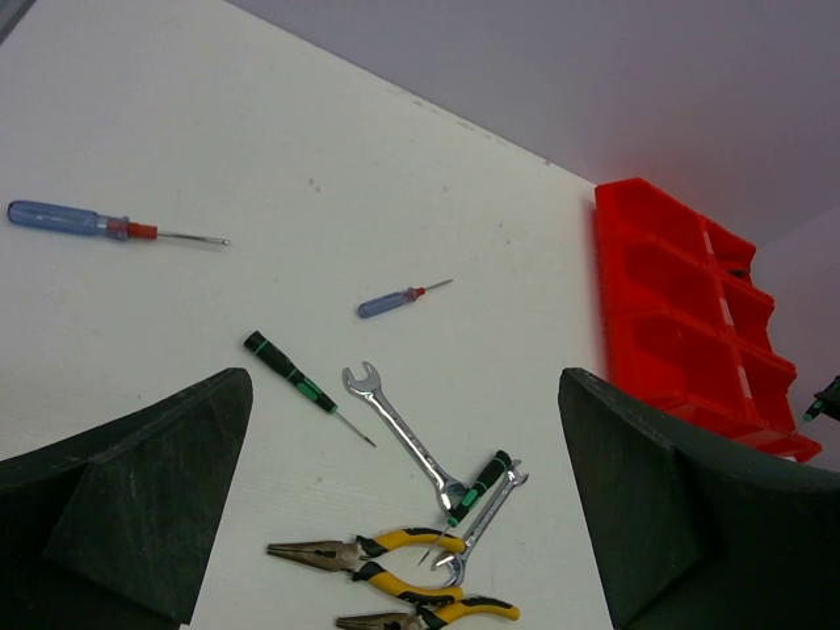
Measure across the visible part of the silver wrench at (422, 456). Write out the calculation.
Real size ≈ 14.4 cm
Opposite edges: (362, 380), (459, 502)
Size in the image = sqrt((459 - 362)^2 + (502 - 380)^2) = 156 px
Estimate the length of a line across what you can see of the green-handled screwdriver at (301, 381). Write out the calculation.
Real size ≈ 14.4 cm
Opposite edges: (249, 337), (374, 444)
Size in the image = sqrt((374 - 249)^2 + (444 - 337)^2) = 165 px
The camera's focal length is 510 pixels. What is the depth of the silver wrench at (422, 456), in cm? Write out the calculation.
Depth = focal length * real size / size in the image = 510 * 14.4 / 156 = 47.1 cm
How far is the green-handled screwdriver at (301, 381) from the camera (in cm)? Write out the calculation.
Depth = focal length * real size / size in the image = 510 * 14.4 / 165 = 44.5 cm
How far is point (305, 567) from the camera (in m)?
0.388
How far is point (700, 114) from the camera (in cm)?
73.5
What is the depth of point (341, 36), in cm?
65.9
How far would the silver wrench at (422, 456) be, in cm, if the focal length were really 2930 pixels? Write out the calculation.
Depth = focal length * real size / size in the image = 2930 * 14.4 / 156 = 270.5 cm
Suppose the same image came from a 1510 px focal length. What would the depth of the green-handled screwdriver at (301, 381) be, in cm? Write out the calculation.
Depth = focal length * real size / size in the image = 1510 * 14.4 / 165 = 131.8 cm
